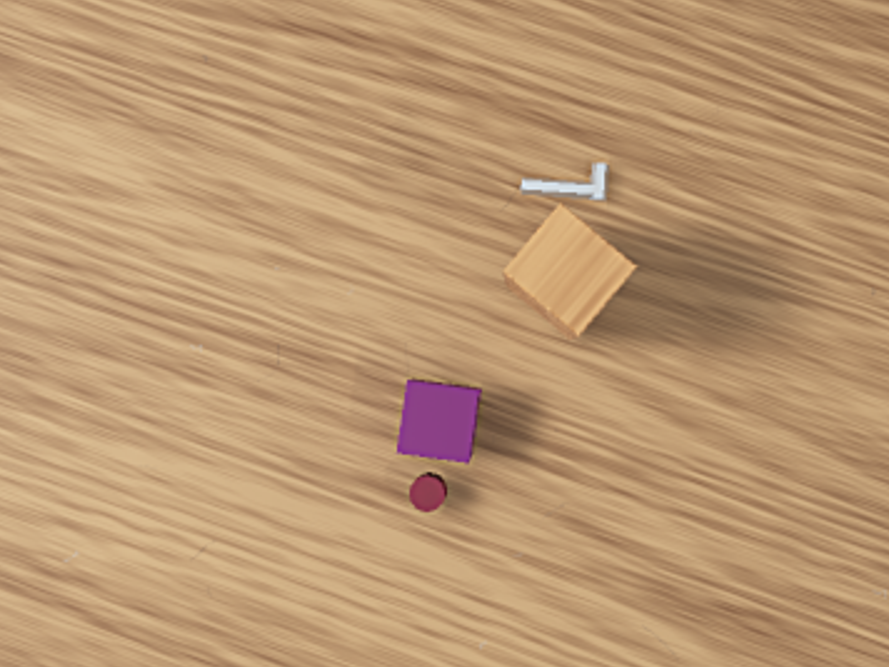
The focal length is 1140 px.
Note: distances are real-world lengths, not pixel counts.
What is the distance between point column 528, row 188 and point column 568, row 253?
4.2in.

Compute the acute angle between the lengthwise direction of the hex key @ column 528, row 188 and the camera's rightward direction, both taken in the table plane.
4 deg.

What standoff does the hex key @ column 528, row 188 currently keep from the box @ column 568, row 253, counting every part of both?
0.7in.

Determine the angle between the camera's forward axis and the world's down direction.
4 deg.

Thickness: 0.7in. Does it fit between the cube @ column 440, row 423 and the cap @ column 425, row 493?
No.

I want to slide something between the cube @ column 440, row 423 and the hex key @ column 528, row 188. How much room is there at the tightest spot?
4.2in.

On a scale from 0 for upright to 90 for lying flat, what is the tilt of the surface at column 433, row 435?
90 deg.

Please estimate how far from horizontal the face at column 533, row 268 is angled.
0 deg.

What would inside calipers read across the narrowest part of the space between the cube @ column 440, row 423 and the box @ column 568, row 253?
2.0in.

